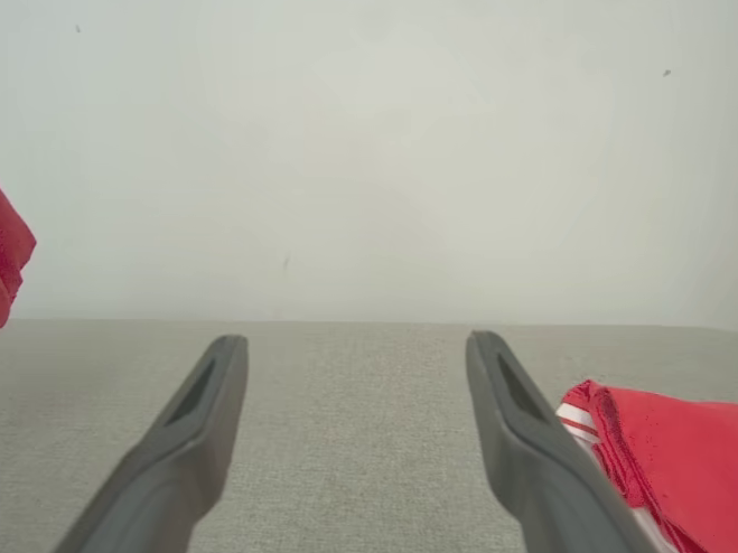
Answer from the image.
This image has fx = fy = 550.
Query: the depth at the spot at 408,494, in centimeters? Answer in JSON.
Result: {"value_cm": 28.2}
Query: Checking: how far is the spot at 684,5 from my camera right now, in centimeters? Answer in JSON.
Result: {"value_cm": 51.9}
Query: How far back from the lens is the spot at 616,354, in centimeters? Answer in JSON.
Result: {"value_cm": 43.8}
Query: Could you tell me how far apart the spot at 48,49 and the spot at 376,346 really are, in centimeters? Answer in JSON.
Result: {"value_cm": 44.7}
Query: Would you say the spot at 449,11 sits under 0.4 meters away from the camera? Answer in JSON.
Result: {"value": false}
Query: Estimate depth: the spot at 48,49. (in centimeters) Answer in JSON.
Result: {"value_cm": 56.7}
